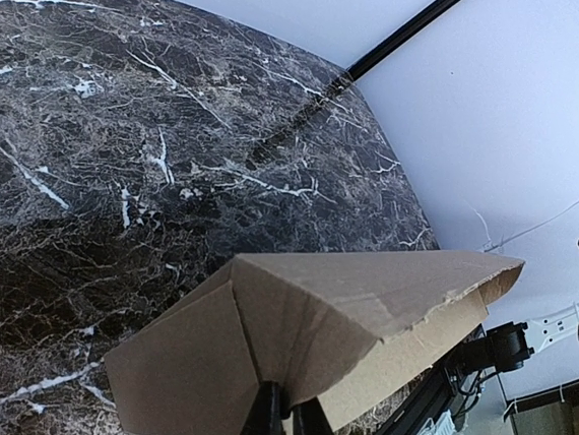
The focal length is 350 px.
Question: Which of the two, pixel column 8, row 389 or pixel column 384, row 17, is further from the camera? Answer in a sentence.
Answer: Between pixel column 8, row 389 and pixel column 384, row 17, the greater distance from the camera belongs to pixel column 384, row 17.

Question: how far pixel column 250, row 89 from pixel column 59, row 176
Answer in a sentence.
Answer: The 3D distance between pixel column 250, row 89 and pixel column 59, row 176 comes to 33.1cm.

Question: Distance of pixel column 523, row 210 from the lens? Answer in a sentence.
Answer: Pixel column 523, row 210 is at a depth of 67.9cm.

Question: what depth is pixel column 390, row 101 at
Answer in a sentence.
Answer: Measured from the camera, pixel column 390, row 101 is 89.9cm away.

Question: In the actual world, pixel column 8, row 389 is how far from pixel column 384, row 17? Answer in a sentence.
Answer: The real-world distance between pixel column 8, row 389 and pixel column 384, row 17 is approximately 96.4cm.

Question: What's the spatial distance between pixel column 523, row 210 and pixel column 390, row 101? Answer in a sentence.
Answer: From pixel column 523, row 210 to pixel column 390, row 101 it is 45.8cm.

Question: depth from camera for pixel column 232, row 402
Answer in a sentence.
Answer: The depth of pixel column 232, row 402 is 10.6cm.

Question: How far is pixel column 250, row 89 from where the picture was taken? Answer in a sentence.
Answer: The camera depth at pixel column 250, row 89 is 50.7cm.

